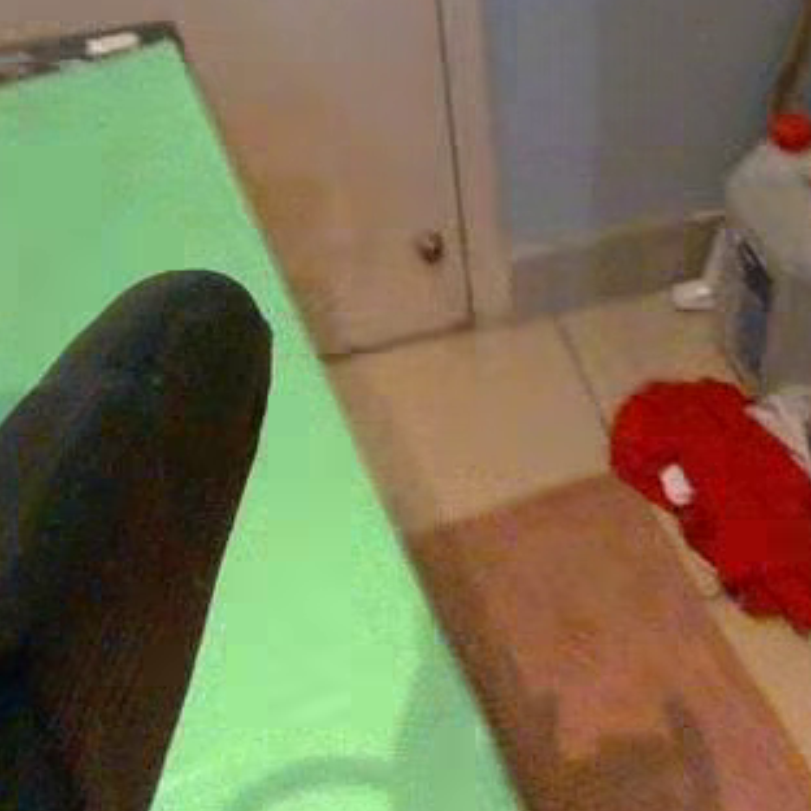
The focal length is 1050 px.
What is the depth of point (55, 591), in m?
0.061
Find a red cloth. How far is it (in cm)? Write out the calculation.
Location: (781, 549)
Edge pixels: (692, 544), (789, 453)
Size in pixels = √((789 - 692)² + (544 - 453)²) = 133 px
Physical size ≈ 12.1 cm
Distance from the camera = focal length × physical size / size in pixels = 1050 × 12.1 / 133 = 95.5 cm
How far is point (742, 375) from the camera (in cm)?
105.2
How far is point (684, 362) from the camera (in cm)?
110.4
